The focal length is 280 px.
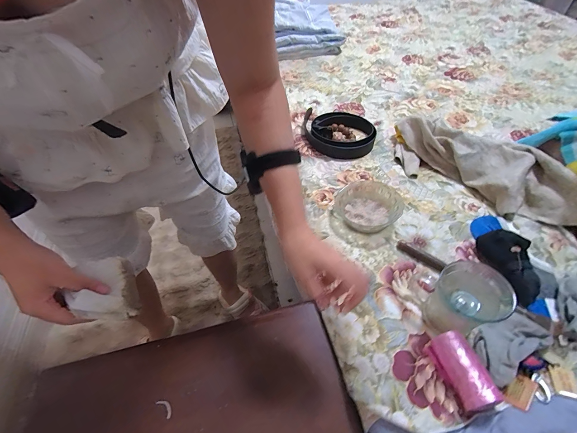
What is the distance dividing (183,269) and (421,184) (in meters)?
0.892

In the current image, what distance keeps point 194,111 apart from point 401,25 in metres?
1.263

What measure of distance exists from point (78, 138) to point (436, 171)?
69.9cm

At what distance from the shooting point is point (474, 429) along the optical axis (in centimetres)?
34.1

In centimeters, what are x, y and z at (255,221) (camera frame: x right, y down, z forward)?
(-14.7, 2.3, 122.1)

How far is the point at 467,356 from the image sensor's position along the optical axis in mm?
373

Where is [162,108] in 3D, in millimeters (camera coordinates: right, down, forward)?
(-188, -161, 413)

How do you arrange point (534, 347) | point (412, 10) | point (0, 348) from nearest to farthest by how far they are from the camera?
1. point (534, 347)
2. point (0, 348)
3. point (412, 10)

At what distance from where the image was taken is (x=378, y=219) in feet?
1.865

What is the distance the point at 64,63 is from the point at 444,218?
0.610 metres

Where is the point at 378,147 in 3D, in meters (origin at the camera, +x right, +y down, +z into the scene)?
(0.240, -0.184, 0.741)

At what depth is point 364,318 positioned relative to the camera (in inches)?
17.43

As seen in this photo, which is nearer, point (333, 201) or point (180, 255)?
point (333, 201)

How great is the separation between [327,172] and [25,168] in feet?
1.802

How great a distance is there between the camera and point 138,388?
0.430 metres

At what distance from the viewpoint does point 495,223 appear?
541 mm

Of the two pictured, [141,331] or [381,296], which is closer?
[381,296]

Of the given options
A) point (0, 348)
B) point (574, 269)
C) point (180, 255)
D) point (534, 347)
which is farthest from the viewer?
point (180, 255)

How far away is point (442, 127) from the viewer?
0.654 meters

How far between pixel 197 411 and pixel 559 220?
0.728m

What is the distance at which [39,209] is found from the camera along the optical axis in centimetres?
43.5

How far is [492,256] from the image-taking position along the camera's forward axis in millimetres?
489

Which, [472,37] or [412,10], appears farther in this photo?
[412,10]
